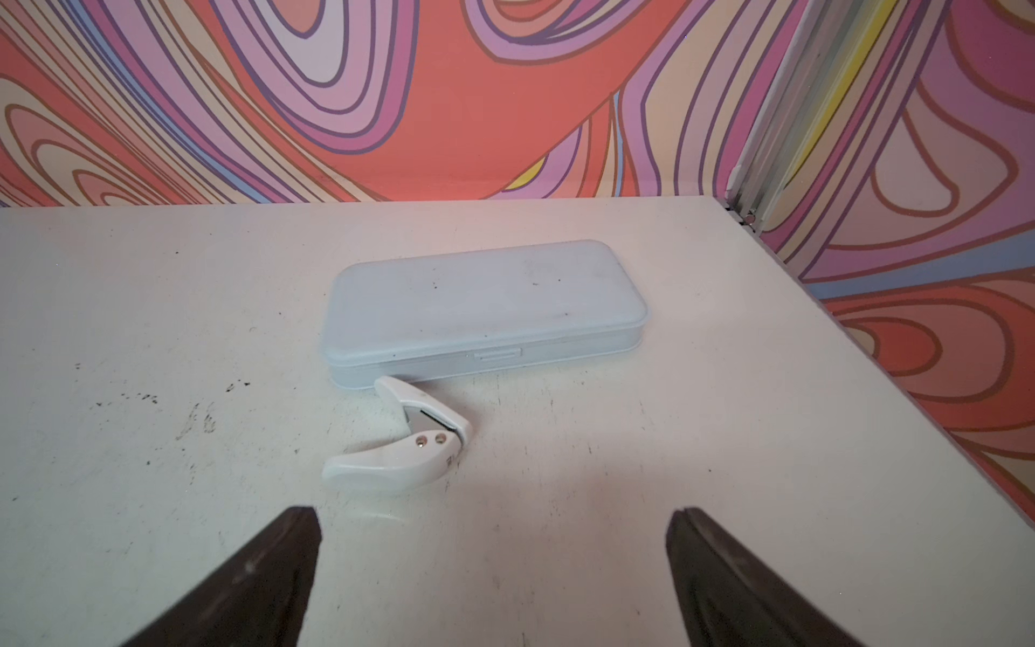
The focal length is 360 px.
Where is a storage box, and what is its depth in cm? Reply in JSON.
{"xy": [447, 315], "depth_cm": 22.0}
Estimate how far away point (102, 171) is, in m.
0.387
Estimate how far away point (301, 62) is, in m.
0.342
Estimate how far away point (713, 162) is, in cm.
40.6
